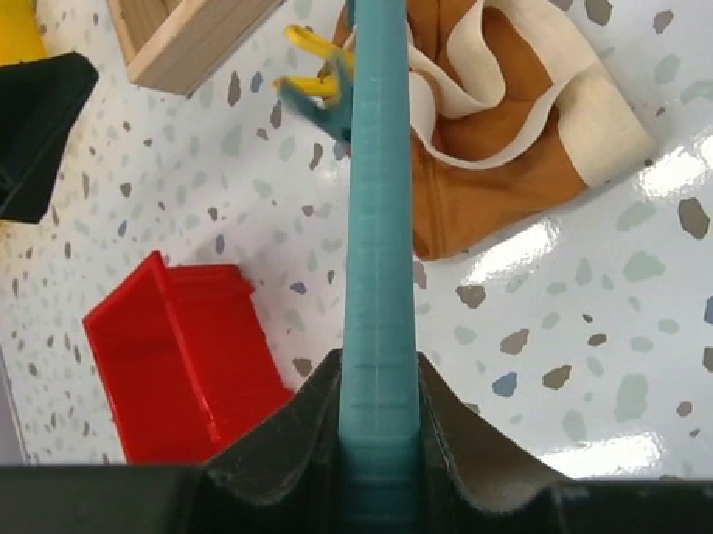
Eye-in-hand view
### What distance separates pixel (6, 446) from the camera? I need it in centimetres.
82.5

### In terms of depth, which comes first from the camera: pixel (471, 458) or pixel (634, 342)?
pixel (471, 458)

### Which one is more distant from the lens: pixel (64, 319) or pixel (549, 120)?
pixel (64, 319)

### Give me the range from the camera to pixel (468, 224). I need it in centimetres.
34.1

### What's the range from the camera to pixel (698, 72)? I need it in centimetres.
28.7

